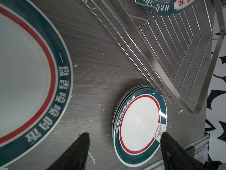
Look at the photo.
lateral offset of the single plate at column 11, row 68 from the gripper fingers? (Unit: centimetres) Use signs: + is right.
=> -14.2
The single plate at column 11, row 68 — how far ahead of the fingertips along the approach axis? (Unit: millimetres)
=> 59
